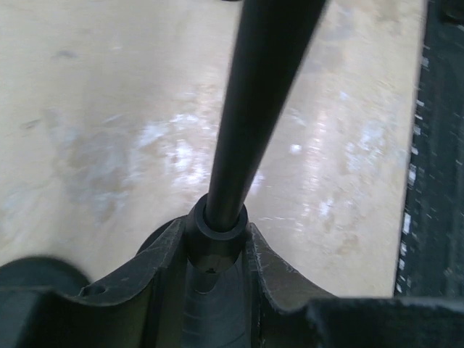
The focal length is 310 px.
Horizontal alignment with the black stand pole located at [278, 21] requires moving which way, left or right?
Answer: Right
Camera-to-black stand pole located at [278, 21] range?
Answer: 5 cm
